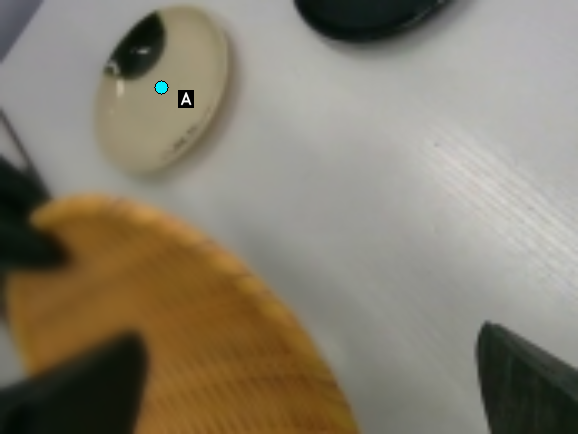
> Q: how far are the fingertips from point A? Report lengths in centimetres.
41.0
